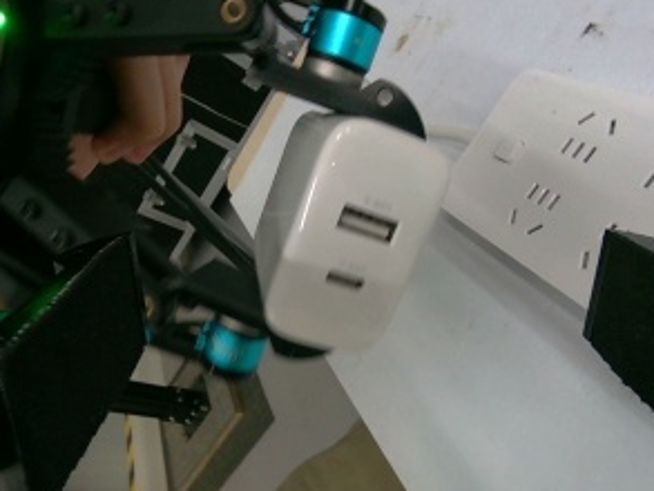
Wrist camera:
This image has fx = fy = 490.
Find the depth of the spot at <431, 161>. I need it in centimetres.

Around 7.9 cm.

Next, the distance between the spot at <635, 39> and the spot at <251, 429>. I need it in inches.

Around 64.7 in.

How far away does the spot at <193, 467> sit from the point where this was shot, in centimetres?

Around 184.4 cm.

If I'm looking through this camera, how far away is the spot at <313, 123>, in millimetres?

Around 86 mm.

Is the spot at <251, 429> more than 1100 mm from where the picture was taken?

Yes.

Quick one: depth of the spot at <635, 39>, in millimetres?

Around 250 mm.

